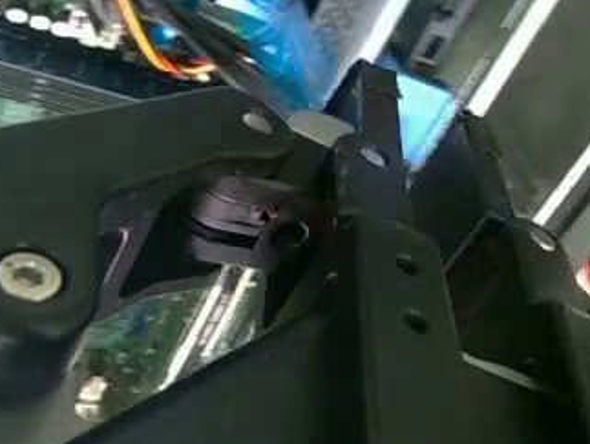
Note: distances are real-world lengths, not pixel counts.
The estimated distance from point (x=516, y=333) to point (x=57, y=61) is 264 mm.
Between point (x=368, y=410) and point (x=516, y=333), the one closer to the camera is point (x=368, y=410).
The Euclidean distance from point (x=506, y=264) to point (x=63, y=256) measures 71 mm.
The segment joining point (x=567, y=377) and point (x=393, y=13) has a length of 143 mm.
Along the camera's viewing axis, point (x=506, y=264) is 116 mm out.
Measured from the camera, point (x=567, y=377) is 85 mm away.
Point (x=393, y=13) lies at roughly 205 mm from the camera.
